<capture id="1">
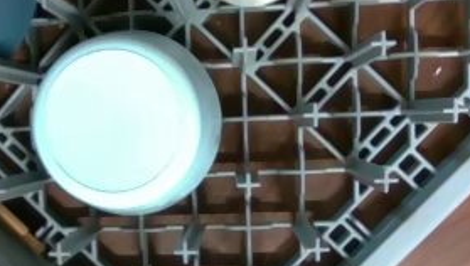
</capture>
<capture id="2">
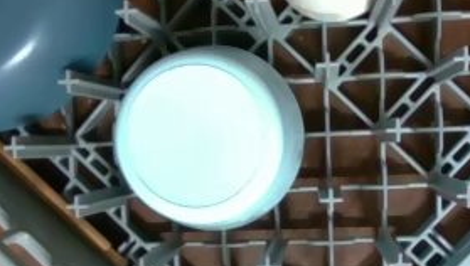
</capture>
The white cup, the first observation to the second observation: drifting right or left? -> Right
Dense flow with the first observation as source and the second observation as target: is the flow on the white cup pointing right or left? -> Right
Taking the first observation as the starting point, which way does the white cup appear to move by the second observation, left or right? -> Right
